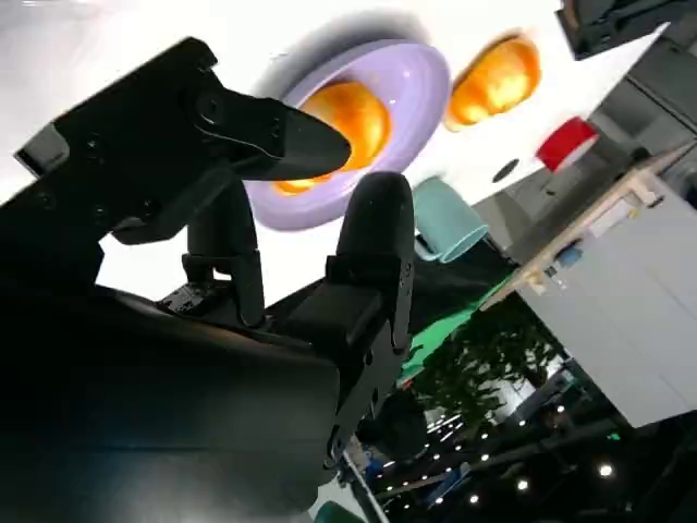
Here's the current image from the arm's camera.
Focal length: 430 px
Depth-wise, how much farther is the surface at x=623, y=308 than the surface at x=135, y=275 in feet? Round it. Just the number.
6

Estimate the distance from the camera to the surface at x=403, y=481. Measure in feet. Round it. Just the number.
16

how far away is the surface at x=469, y=498 from the camera in this shot
Measure in feet. Round it. Just the number.
16

If you measured from the camera, how much farther would the surface at x=674, y=424 be than the surface at x=441, y=150 in feet? Round it. Just the number.
11

Estimate the distance that separates the surface at x=403, y=481 and the surface at x=674, y=424. Measure in feet. Round it. Just the number.
9

